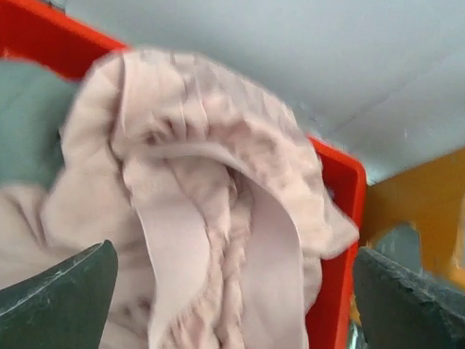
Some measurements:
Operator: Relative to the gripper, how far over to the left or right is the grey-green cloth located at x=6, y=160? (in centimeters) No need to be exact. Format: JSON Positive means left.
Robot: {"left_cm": 17}
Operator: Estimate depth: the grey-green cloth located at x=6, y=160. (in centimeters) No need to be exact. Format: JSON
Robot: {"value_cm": 30}
